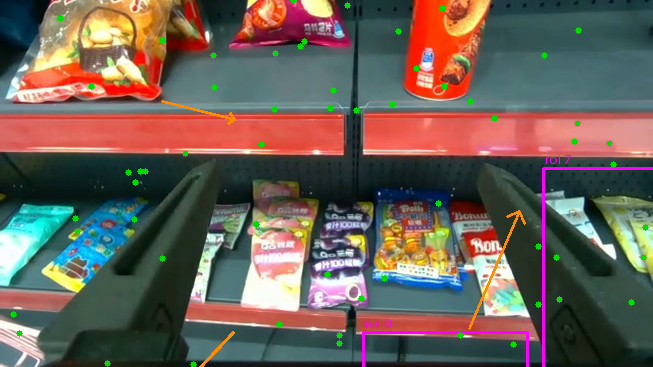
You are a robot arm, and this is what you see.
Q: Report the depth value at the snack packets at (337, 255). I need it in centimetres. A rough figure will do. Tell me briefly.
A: Depth: 67cm.
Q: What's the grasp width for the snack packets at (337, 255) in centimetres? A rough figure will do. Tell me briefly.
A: Close to 12cm.
